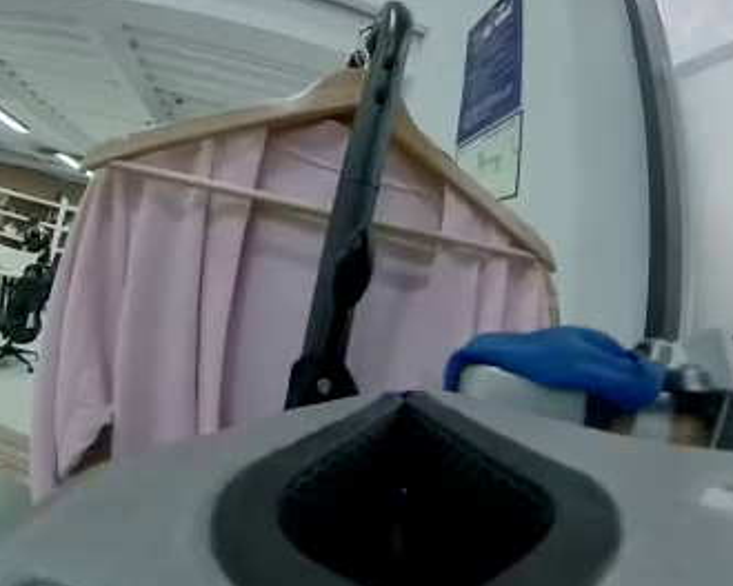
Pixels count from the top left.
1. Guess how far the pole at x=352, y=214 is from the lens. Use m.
0.18 m
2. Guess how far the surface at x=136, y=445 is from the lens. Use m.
0.25 m
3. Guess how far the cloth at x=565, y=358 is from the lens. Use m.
0.14 m
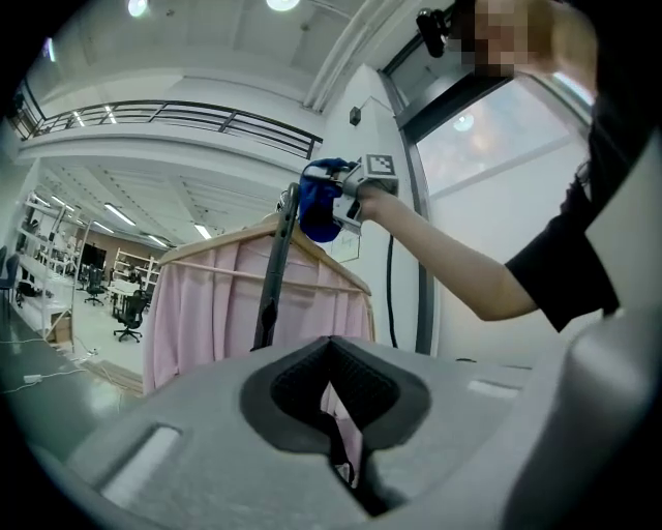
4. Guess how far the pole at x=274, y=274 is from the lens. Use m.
0.20 m
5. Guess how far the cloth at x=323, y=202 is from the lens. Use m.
0.29 m
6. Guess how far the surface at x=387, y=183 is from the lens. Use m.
0.25 m
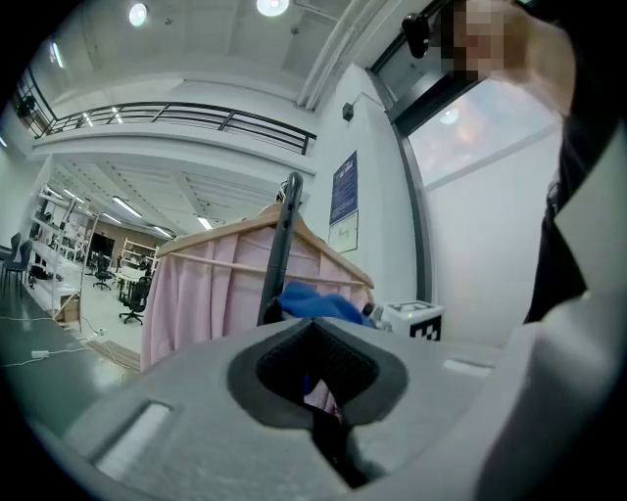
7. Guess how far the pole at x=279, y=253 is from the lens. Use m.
0.18 m
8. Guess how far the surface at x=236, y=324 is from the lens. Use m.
0.24 m
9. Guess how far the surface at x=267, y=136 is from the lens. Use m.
1.82 m
